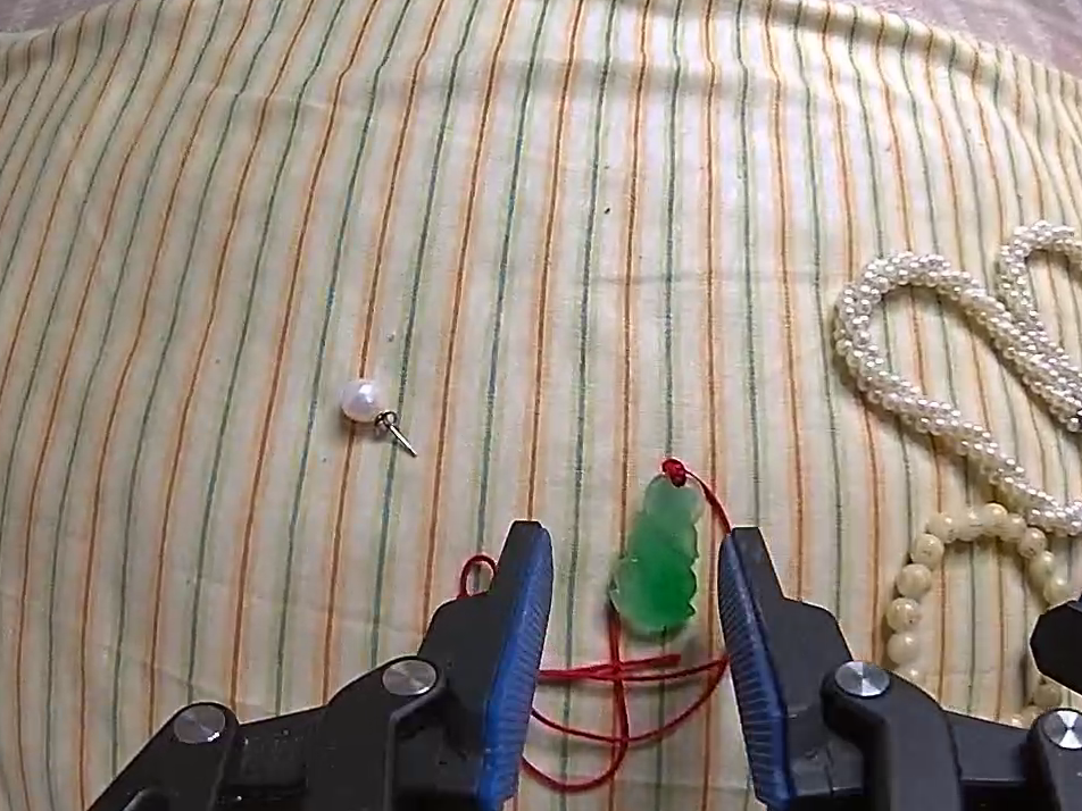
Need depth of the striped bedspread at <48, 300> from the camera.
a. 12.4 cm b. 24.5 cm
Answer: a
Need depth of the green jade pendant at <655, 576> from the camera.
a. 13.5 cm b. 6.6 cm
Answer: a
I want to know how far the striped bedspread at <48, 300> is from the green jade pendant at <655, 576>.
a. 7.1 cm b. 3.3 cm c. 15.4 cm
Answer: c
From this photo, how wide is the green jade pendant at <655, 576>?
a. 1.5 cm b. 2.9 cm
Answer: a
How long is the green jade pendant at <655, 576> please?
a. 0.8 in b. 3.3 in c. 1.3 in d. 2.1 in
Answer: c
